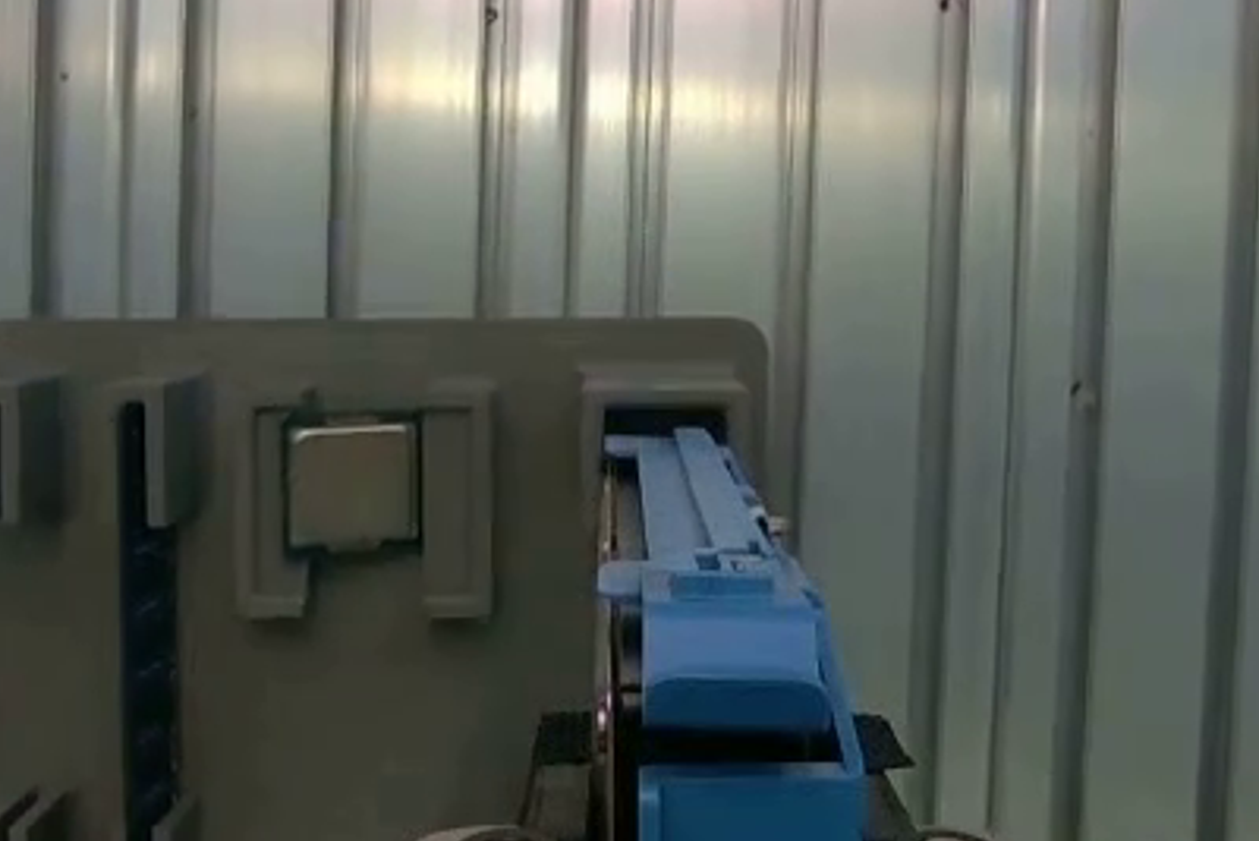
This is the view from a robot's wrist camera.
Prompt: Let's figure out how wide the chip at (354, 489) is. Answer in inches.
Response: I'd say 1.3 in.

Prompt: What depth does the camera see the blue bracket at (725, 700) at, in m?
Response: 0.120 m or so.

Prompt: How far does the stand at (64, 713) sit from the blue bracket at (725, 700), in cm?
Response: It comes to 26.9 cm.

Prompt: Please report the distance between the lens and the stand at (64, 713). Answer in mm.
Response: 326 mm or so.

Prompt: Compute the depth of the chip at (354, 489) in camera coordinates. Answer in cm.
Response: About 31.6 cm from the camera.

